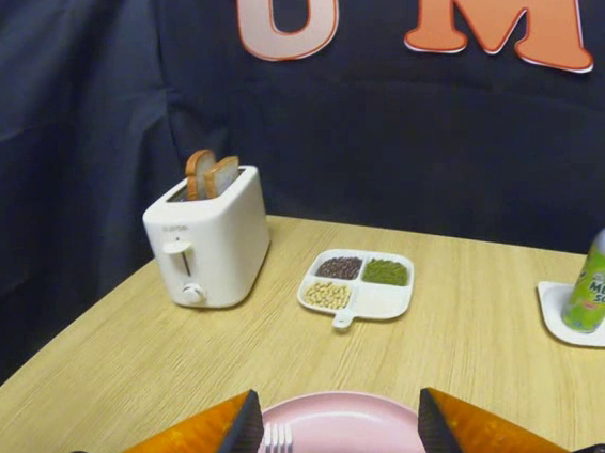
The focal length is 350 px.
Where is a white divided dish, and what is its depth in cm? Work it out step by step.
Pixel: (358, 283)
Opposite edges: (300, 286), (411, 294)
Apparent size = √((411 − 300)² + (294 − 286)²) = 111 px
Real size ≈ 16.0 cm
Distance = focal length × real size ÷ apparent size = 350 × 16.0 ÷ 111 = 50.5 cm
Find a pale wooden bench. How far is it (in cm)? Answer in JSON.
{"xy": [481, 337], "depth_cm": 40.4}
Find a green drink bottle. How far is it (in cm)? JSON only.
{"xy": [602, 275], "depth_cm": 33.1}
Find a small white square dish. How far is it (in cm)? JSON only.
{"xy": [556, 310], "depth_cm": 42.6}
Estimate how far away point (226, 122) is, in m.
0.79
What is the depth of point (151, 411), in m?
0.30
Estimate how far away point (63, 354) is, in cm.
36.1
